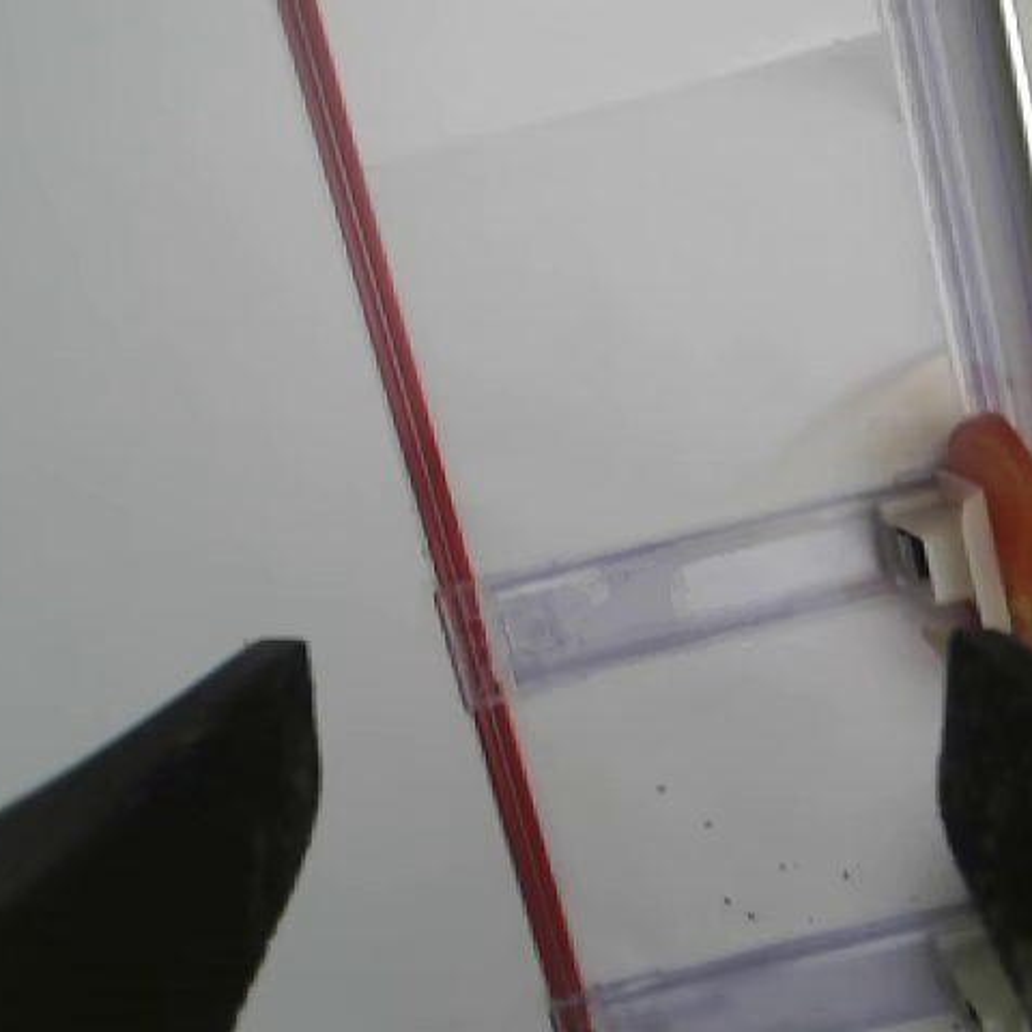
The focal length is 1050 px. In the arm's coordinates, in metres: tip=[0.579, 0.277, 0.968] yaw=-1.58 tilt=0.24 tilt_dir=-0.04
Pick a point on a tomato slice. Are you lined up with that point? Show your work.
Tomato slice: pixel (987, 452)
Going straight down, the gripper lands at: (617, 475)
Offset right in the picture ≈ 0.092 m
Offset up in the picture ≈ 0.012 m
Picture right, in the arm's axes = (cos(yaw), sin(yaw)) = (cos(-1.58), sin(-1.58)) = (-0.009, -1.000)
Picture up, in the arm's axes = (-sin(yaw), cos(yaw)) = (1.000, -0.009)
Move = offset right · picture right + offset up · picture up = 0.092 · (-0.009, -1.000) + 0.012 · (1.000, -0.009) = (0.011, -0.092) m
Target = tip + move = (0.579, 0.277) + (0.011, -0.092) = (0.590, 0.185) m
Length of the move = √(0.011² + (-0.092)²) = 0.093 m
Lined up (within 0.02 m)? 0.093 ≥ 0.02, so no
